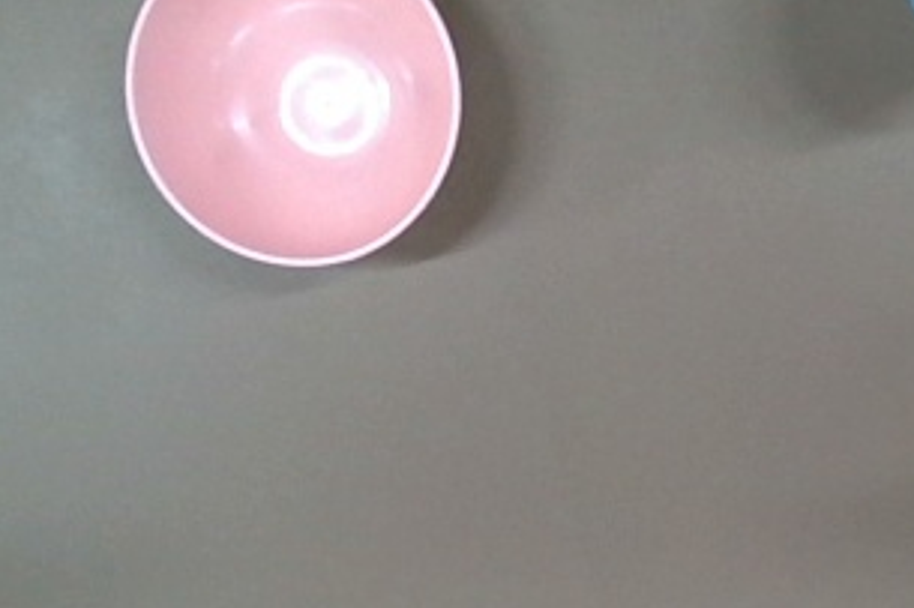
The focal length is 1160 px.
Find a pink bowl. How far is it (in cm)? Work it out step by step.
Position in the image: (295, 61)
Endpoints: (127, 92), (459, 92)
Size in the image = 459 − 127 = 332 px
True size ≈ 13.5 cm
Depth = focal length × true size ÷ size in the image = 1160 × 13.5 ÷ 332 = 47.2 cm
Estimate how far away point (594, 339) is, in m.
0.537
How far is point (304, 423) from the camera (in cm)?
54.9
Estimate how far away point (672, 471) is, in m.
0.549
